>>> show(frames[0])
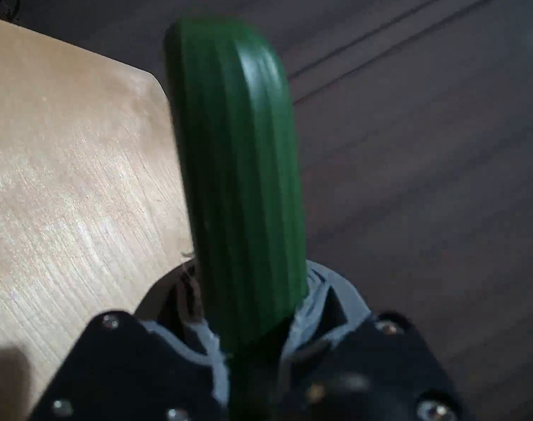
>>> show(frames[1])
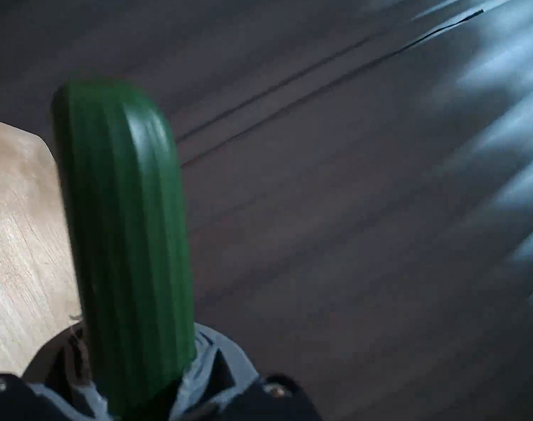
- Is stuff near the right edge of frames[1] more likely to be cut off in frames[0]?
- Yes.
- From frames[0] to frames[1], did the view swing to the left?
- No.
